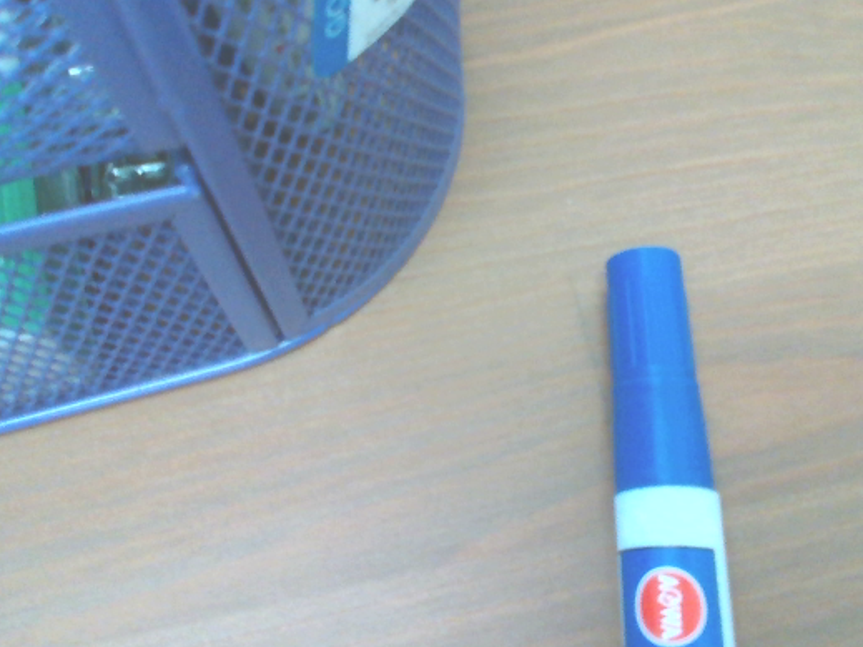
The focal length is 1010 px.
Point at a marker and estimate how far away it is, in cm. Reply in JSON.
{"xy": [667, 503], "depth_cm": 14.3}
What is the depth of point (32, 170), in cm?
11.0
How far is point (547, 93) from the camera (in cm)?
19.7
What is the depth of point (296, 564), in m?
0.164
